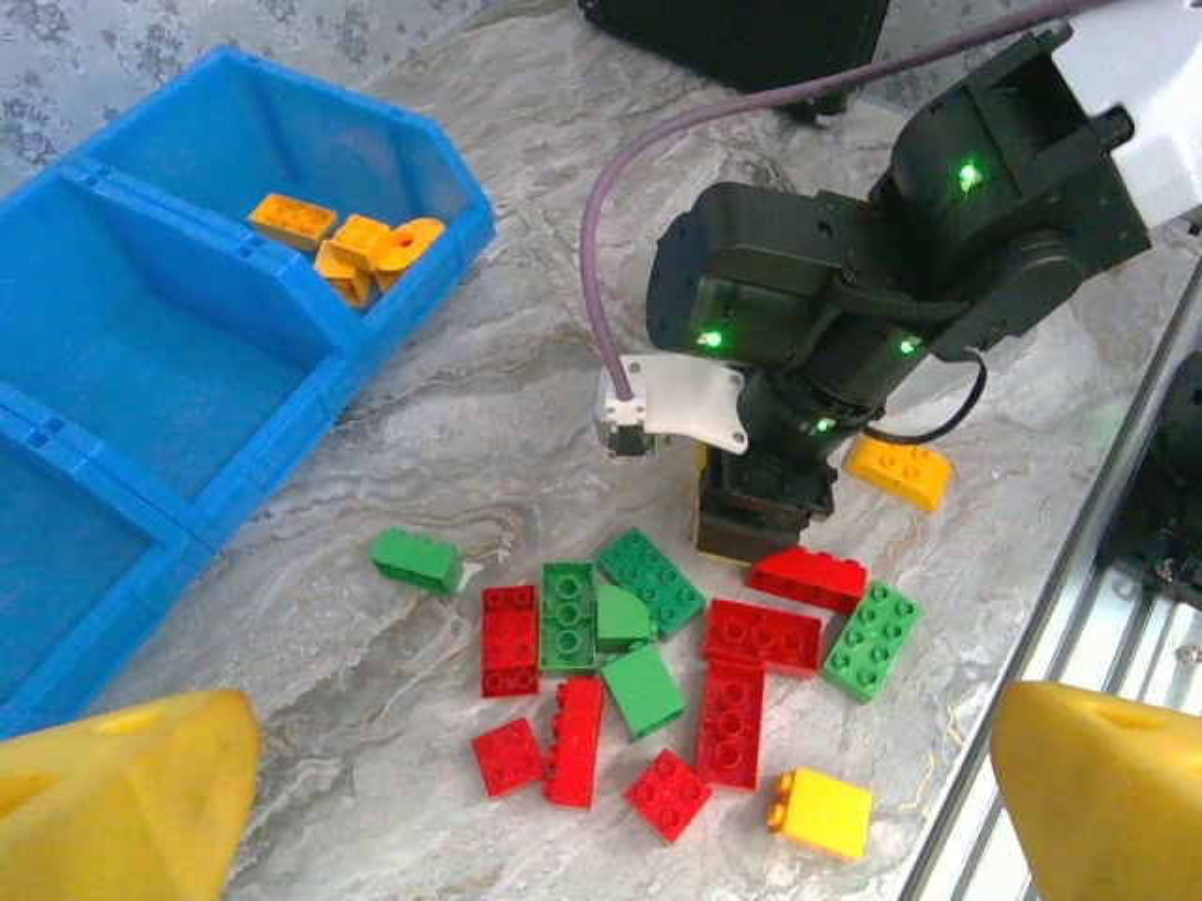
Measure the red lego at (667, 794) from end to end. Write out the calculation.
Physical span ≈ 3.1 cm
Edge pixels: (644, 772), (692, 818)
Span in the image = √((692 - 644)² + (818 - 772)²) = 66 px
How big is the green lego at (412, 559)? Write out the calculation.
Physical span ≈ 5.3 cm
Edge pixels: (375, 548), (461, 574)
Span in the image = √((461 - 375)² + (574 - 548)²) = 90 px
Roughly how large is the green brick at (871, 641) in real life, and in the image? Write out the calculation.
Physical span ≈ 6.5 cm
Edge pixels: (843, 690), (899, 594)
Span in the image = √((899 - 843)² + (690 - 594)²) = 111 px
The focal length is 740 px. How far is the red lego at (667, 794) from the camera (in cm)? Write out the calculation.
Distance from the camera = focal length · physical span / span in the image = 740 · 3.1 / 66 = 34.8 cm
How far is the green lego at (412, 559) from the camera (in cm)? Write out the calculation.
Distance from the camera = focal length · physical span / span in the image = 740 · 5.3 / 90 = 43.6 cm
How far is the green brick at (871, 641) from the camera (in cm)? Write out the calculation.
Distance from the camera = focal length · physical span / span in the image = 740 · 6.5 / 111 = 43.3 cm
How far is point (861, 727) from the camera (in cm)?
41.0
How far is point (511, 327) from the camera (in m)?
0.558
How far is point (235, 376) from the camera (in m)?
0.532
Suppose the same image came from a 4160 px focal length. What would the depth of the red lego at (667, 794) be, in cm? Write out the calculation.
Distance from the camera = focal length · physical span / span in the image = 4160 · 3.1 / 66 = 195.4 cm
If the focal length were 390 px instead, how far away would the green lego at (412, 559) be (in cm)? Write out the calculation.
Distance from the camera = focal length · physical span / span in the image = 390 · 5.3 / 90 = 23.0 cm
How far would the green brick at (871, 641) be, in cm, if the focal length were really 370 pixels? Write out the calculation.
Distance from the camera = focal length · physical span / span in the image = 370 · 6.5 / 111 = 21.7 cm
